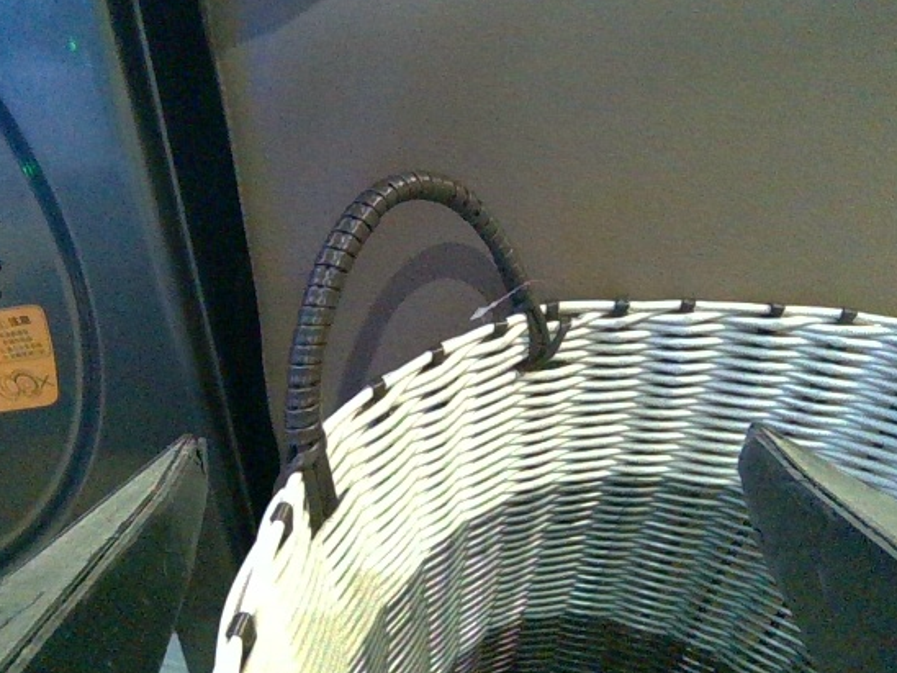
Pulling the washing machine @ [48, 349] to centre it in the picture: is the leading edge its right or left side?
right

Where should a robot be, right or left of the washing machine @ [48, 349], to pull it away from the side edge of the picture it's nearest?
right

